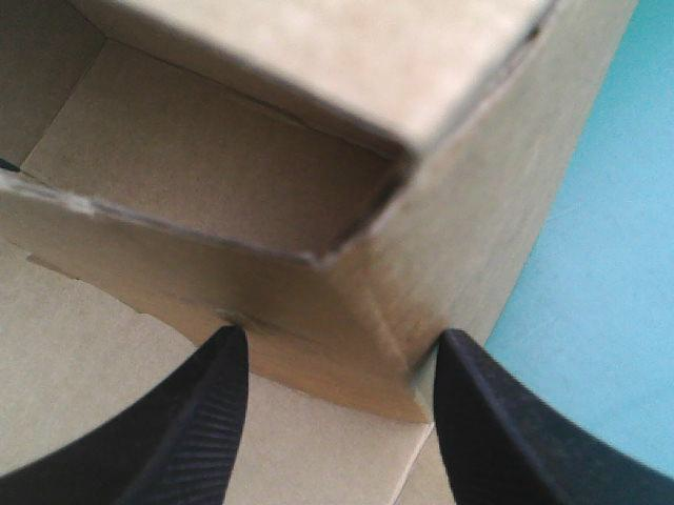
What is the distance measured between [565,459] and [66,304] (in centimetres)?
26.8

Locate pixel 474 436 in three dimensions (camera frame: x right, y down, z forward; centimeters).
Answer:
(2.5, 3.7, 9.3)

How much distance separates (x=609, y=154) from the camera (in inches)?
9.61

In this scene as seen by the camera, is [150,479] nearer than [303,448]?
Yes

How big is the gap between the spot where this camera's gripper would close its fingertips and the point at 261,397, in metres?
0.127

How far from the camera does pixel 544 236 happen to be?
0.777 ft

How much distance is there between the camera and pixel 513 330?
0.740 ft

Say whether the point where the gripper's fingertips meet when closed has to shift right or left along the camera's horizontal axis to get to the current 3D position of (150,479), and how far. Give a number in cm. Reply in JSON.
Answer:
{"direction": "left", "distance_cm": 2.4}

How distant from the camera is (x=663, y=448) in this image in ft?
0.652

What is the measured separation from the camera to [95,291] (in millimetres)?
275

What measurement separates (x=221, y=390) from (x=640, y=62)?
258 millimetres

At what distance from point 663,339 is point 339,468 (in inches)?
5.62

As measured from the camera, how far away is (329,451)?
22.3 cm

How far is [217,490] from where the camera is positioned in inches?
3.88

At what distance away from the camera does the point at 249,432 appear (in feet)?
0.765

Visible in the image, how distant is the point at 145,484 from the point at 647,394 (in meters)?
0.208

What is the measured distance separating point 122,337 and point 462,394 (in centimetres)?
21.0

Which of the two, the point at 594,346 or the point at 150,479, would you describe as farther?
the point at 594,346

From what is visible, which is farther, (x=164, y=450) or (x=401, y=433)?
(x=401, y=433)

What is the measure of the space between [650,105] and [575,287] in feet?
0.319

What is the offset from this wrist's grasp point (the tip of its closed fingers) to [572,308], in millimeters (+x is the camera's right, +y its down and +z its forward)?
(99, 2, 101)

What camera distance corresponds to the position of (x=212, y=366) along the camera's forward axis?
96 millimetres

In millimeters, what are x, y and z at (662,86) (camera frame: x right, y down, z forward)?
(155, -67, 250)

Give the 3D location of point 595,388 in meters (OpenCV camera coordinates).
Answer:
(0.104, 0.065, 0.211)

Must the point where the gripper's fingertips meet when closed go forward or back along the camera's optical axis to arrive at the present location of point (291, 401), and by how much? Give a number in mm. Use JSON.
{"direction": "forward", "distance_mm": 111}
